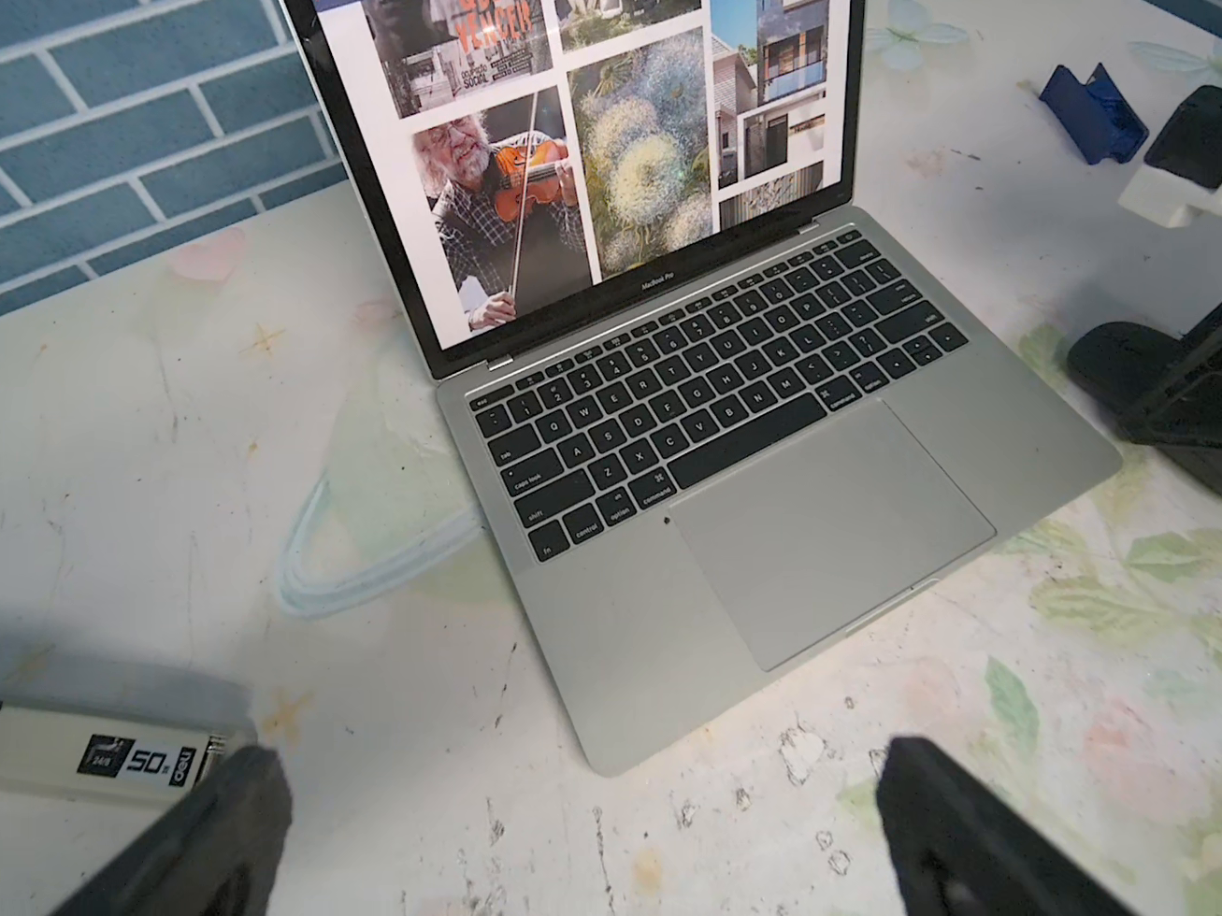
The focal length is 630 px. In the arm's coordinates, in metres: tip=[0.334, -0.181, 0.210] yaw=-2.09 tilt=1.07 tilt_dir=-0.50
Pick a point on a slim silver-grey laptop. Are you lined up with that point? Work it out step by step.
Slim silver-grey laptop: at (749, 431)
Where the gripper would land, going straight down: (596, 818)
Offset right in the image ≈ 0.086 m
Offset up in the image ≈ 0.166 m
Image right, in the arm's axes = (cos(yaw), sin(yaw)) = (cos(-2.09), sin(-2.09)) = (-0.496, -0.868)
Image up, in the arm's axes = (-sin(yaw), cos(yaw)) = (0.868, -0.496)
Move = offset right · image right + offset up · image up = 0.086 · (-0.496, -0.868) + 0.166 · (0.868, -0.496) = (0.101, -0.157) m
Target = tip + move = (0.334, -0.181) + (0.101, -0.157) = (0.435, -0.338) m
Length of the move = √(0.101² + (-0.157)²) = 0.187 m
Lined up (within 0.02 m)? 0.187 ≥ 0.02, so no
